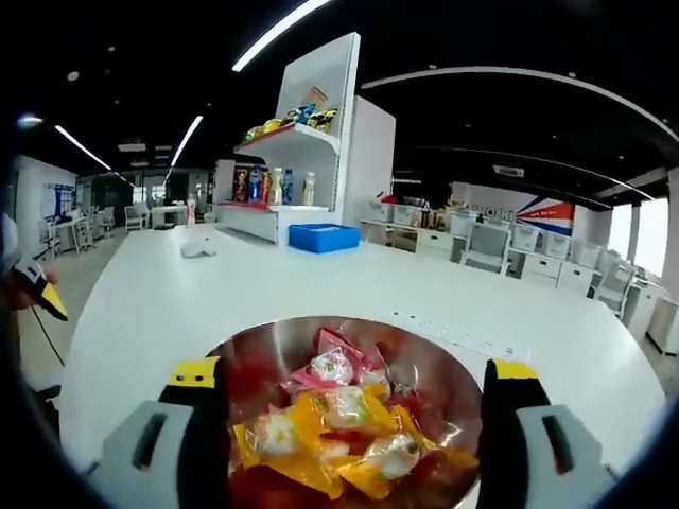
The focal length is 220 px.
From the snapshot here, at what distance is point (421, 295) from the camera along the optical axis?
1.713 ft

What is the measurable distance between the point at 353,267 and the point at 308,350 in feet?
1.694

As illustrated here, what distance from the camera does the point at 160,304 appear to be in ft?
1.039

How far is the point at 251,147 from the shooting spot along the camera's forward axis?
1.131 metres

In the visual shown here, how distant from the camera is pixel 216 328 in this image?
299mm

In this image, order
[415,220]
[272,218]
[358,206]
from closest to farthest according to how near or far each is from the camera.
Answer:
[272,218]
[415,220]
[358,206]

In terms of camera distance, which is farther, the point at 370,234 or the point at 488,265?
the point at 370,234

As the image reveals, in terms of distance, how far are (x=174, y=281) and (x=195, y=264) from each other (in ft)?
0.494

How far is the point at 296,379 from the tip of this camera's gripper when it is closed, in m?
0.076

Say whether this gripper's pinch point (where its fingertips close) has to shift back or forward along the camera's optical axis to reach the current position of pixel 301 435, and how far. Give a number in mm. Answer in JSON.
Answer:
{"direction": "back", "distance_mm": 23}

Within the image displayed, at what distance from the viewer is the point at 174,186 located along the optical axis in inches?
198.13

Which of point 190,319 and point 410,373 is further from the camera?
point 190,319

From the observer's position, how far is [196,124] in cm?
328.3

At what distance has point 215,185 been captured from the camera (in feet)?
20.893

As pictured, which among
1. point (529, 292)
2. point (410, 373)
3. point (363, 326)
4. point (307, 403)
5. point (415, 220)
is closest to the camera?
point (307, 403)

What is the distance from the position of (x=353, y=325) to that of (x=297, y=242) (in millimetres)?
727

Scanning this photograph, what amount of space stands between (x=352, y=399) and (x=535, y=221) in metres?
9.042

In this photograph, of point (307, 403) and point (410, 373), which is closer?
point (307, 403)

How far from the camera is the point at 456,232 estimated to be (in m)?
2.051

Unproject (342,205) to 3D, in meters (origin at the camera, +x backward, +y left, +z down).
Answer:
(-1.161, 0.040, -0.265)

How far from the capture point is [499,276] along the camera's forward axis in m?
0.728

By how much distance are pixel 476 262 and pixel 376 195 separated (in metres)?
1.818

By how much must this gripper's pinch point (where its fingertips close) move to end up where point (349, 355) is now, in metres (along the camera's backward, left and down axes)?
(-0.065, 0.011, 0.037)

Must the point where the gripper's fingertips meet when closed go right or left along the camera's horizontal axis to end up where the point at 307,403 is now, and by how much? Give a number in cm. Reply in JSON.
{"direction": "left", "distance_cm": 4.1}

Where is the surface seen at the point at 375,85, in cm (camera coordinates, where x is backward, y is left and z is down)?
(-246.5, -35.4, -239.0)

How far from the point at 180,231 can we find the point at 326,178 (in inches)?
37.54

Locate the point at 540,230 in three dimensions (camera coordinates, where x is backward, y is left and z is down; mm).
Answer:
(-1504, -1764, -229)
